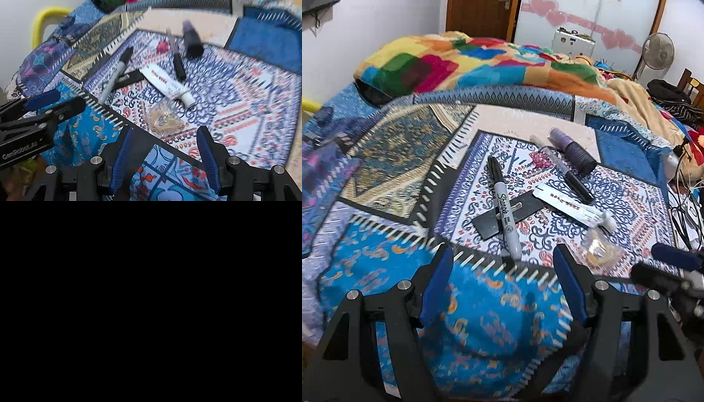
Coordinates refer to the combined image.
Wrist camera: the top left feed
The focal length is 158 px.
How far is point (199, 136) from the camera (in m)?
0.11
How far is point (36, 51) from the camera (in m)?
0.39
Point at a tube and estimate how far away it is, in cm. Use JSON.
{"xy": [168, 86], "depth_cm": 20.4}
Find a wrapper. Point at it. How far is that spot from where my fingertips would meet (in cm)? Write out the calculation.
Where the fingertips would meet: pixel (164, 134), depth ≈ 12.9 cm
Wrapper: pixel (164, 118), depth ≈ 18.7 cm
Forward = object depth − fingertip depth = 18.7 − 12.9 = 5.8 cm
Right of the fingertips ≈ 0.0 cm
Down from the fingertips ≈ -0.4 cm
Distance = √(forward² + right² + down²) = √(5.8² + 0.0² + (-0.4)²) = 5.8 cm
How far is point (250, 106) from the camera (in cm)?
16.5
